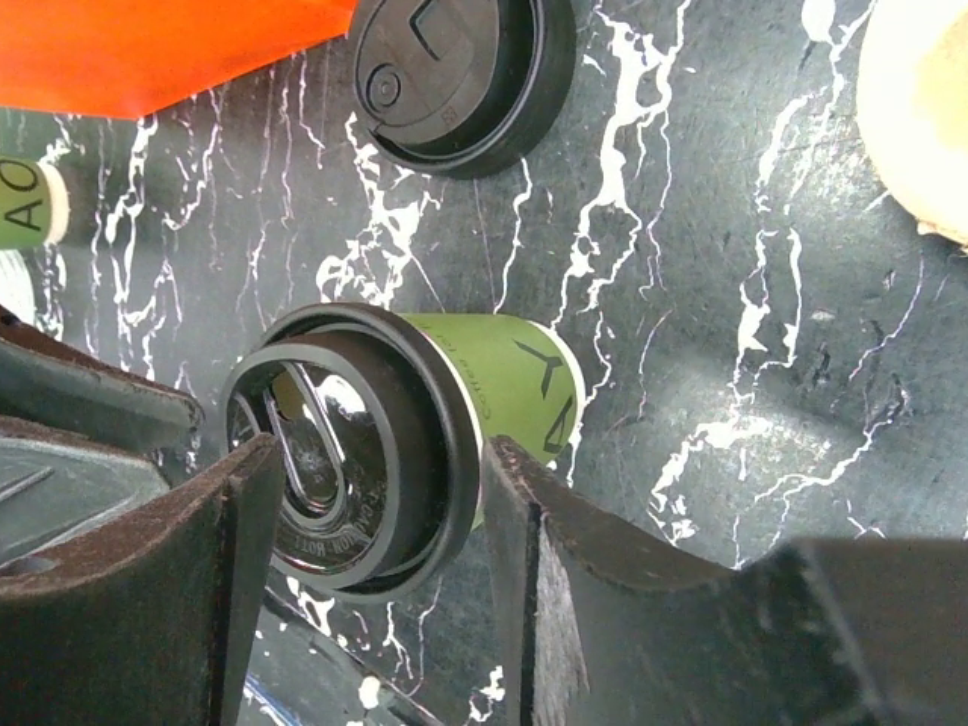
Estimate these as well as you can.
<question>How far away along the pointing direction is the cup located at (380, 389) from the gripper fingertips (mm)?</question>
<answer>20 mm</answer>
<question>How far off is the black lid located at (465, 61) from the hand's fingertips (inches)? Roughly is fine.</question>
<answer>6 in</answer>
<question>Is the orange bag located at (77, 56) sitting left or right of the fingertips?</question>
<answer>left</answer>
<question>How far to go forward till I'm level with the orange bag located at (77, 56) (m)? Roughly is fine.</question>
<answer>0.22 m</answer>
